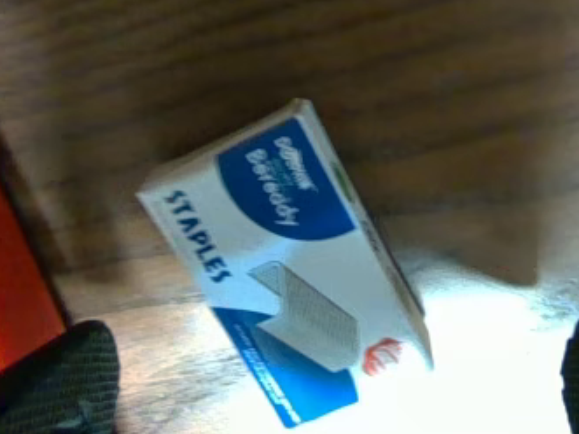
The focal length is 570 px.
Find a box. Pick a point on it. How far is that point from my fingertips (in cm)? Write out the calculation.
Where the fingertips would meet: at (334, 367), depth ≈ 9.5 cm
Box: at (254, 207), depth ≈ 9.0 cm
Ahead = object depth − fingertip depth = 9.0 − 9.5 = -0.5 cm
Right of the fingertips ≈ -1.3 cm
Down from the fingertips ≈ -2.7 cm
Total distance = √(ahead² + right² + down²) = √((-0.5)² + (-1.3)² + (-2.7)²) = 3.0 cm
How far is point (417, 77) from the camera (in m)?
0.099
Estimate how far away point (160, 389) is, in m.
0.117
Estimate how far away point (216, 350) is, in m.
0.114
